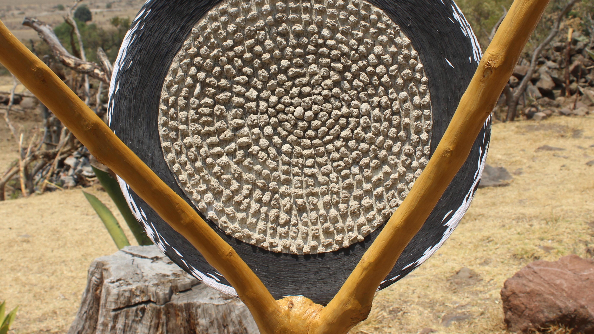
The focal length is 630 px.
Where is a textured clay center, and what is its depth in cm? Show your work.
Location: (296, 118)
Endpoints: (206, 14), (385, 218)
Span in the image = √((385 − 206)² + (218 − 14)²) = 271 px
True span ≈ 62.5 cm
Distance from the camera = focal length × true span / span in the image = 630 × 62.5 / 271 = 145.3 cm
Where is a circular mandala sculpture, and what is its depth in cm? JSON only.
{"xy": [295, 103], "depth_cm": 146.3}
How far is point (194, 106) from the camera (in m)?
1.46
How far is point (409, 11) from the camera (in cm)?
142.9
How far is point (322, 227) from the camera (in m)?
1.45
